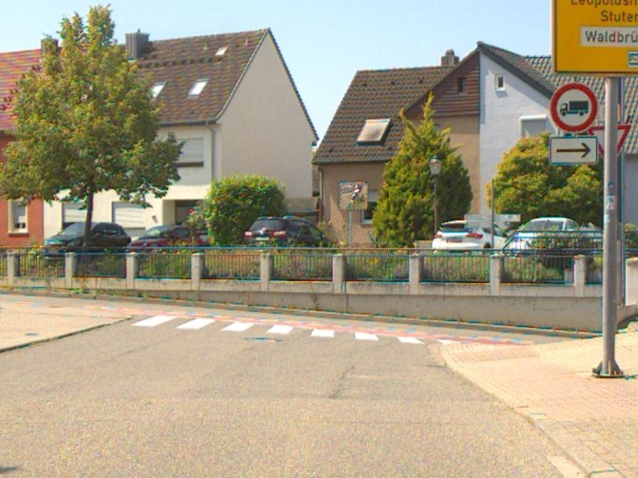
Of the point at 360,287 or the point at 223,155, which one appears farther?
the point at 223,155

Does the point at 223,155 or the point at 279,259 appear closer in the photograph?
the point at 279,259

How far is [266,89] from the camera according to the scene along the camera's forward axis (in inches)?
3143

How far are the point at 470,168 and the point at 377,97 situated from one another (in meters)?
7.68

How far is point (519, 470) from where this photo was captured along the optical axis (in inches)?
406

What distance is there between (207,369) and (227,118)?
55483mm

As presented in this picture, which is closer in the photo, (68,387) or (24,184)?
(68,387)

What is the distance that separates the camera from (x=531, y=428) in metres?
12.8

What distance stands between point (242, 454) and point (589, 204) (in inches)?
1981

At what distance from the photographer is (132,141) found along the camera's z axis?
179 ft

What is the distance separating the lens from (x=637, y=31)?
1863cm

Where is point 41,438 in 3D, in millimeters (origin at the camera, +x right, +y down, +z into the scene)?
(-2177, 1486, 12032)

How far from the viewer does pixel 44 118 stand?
2151 inches

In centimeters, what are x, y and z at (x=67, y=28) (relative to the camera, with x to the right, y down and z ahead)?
(-918, -734, 5599)

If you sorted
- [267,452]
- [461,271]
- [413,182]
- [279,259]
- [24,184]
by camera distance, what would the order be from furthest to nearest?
[413,182] > [24,184] > [279,259] > [461,271] > [267,452]

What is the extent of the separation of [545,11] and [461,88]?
5006 centimetres

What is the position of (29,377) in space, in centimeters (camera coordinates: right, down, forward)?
(-366, 167, 1940)

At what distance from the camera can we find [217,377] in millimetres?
19725

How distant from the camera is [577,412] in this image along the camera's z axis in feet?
44.8

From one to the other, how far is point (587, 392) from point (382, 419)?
317cm

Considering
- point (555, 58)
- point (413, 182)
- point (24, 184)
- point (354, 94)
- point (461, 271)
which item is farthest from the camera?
point (354, 94)

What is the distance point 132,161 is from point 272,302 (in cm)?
793

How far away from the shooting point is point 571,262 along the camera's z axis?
4602 centimetres
